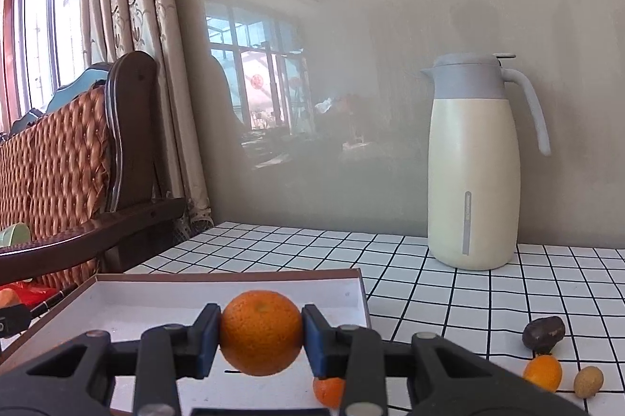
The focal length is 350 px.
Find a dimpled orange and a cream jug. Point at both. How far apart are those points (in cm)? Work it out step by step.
Dimpled orange: pixel (262, 332), depth ~ 11.6 cm
Cream jug: pixel (474, 172), depth ~ 35.2 cm
Offset across the image ~ 26.4 cm
Depth offset = 35.2 - 11.6 = 23.6 cm
Straight-line distance = sqrt(offset across the image**2 + depth offset**2) = sqrt(26.4**2 + 23.6**2) = 35.4 cm
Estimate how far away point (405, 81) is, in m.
0.486
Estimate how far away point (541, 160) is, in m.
0.396
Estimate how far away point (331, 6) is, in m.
0.506
